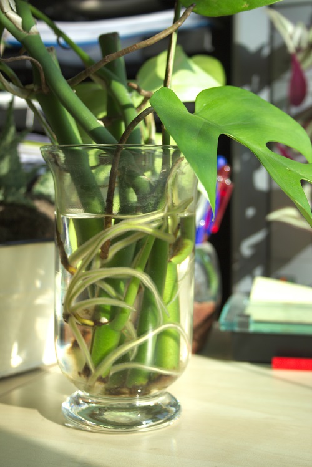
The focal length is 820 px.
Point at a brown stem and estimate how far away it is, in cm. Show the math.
Position in the image: (114, 177)
Edge pixels: (100, 257), (146, 108)
Span in pixels = √((146 − 100)² + (257 − 108)²) = 156 px
True span ≈ 10.1 cm
Depth = focal length × true span ÷ span in pixels = 820 × 10.1 ÷ 156 = 53.1 cm
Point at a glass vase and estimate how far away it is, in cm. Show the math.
Position in the image: (123, 282)
Edge pixels: (118, 144), (123, 431)
Span in pixels = √((123 − 118)² + (431 − 144)²) = 287 px
True span ≈ 19.6 cm
Depth = focal length × true span ÷ span in pixels = 820 × 19.6 ÷ 287 = 56.0 cm
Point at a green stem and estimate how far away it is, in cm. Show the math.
Position in the image: (149, 313)
Edge pixels: (138, 386), (161, 240)
Span in pixels = √((161 − 138)² + (386 − 240)²) = 148 px
True span ≈ 10.1 cm
Depth = focal length × true span ÷ span in pixels = 820 × 10.1 ÷ 148 = 56.0 cm
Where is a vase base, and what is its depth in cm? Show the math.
Position in the image: (120, 412)
Edge pixels: (63, 413), (180, 412)
Span in pixels = √((180 − 63)² + (413 − 412)²) = 117 px
True span ≈ 8.2 cm
Depth = focal length × true span ÷ span in pixels = 820 × 8.2 ÷ 117 = 57.5 cm
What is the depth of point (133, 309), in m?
0.56
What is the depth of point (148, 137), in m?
0.63
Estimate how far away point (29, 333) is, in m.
0.70
